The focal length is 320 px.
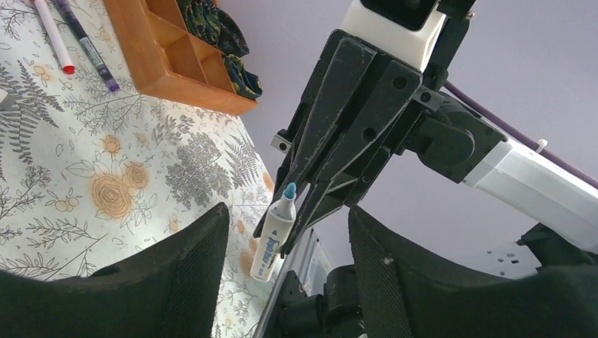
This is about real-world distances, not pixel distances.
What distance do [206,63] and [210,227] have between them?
0.49 metres

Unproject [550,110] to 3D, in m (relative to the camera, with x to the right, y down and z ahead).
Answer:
(0.467, -0.109, 0.592)

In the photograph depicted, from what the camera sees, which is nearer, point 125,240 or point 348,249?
point 125,240

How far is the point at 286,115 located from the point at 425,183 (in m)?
0.34

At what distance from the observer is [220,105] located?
20.75 inches

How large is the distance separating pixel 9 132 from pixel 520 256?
519mm

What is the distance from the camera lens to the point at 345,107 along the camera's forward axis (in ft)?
0.60

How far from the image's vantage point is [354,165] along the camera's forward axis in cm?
20.9

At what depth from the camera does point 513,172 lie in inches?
11.54

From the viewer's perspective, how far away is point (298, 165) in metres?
0.17

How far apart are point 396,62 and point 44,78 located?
0.29 meters

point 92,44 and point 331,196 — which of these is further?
point 92,44

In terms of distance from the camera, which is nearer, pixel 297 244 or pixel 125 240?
pixel 125 240

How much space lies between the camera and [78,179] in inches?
10.48

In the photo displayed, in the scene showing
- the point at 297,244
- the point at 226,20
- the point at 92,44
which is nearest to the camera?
the point at 92,44

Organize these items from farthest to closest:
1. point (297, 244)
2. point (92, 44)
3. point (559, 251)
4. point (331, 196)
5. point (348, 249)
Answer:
1. point (348, 249)
2. point (297, 244)
3. point (559, 251)
4. point (92, 44)
5. point (331, 196)

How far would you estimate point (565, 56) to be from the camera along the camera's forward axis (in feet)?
1.86

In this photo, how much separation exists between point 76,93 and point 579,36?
2.500ft

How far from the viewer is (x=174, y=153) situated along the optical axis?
1.305 feet

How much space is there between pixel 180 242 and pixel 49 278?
19.0 centimetres

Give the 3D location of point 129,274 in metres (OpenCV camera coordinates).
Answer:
(-0.039, 0.024, 0.071)

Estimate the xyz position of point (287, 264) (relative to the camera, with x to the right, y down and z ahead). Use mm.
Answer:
(-21, 170, 567)

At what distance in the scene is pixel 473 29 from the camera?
586 millimetres
